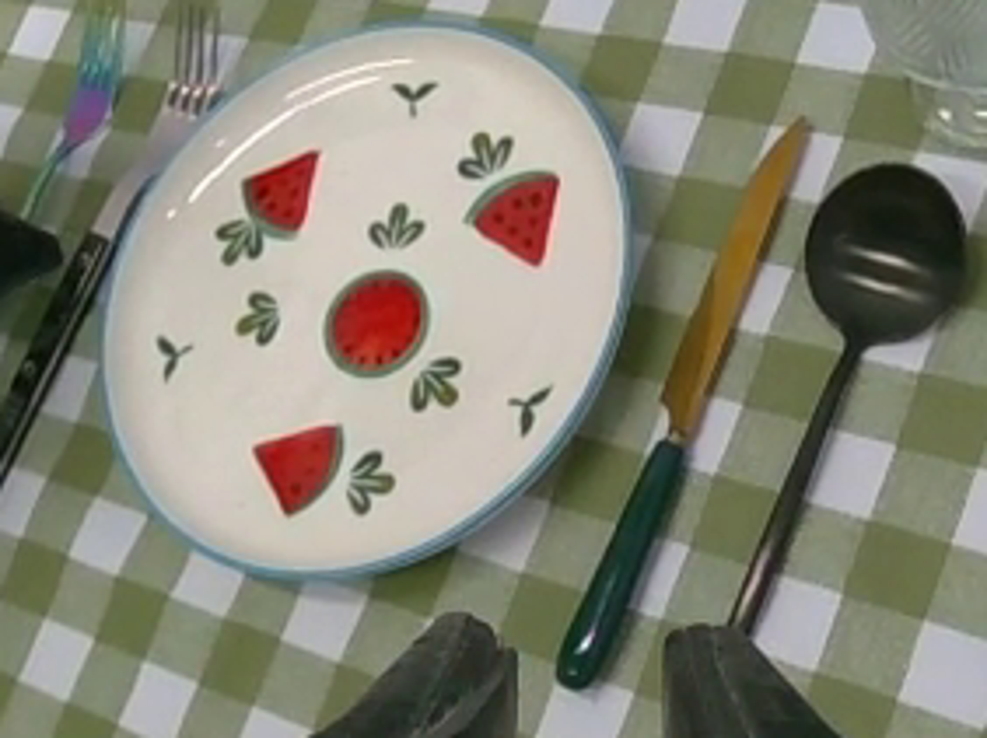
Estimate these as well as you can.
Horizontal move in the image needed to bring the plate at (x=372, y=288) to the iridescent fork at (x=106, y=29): left.
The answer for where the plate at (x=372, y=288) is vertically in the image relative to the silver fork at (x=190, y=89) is down.
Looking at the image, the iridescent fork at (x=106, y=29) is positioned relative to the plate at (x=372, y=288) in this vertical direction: up.
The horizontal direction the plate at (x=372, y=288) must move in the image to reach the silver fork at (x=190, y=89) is left.
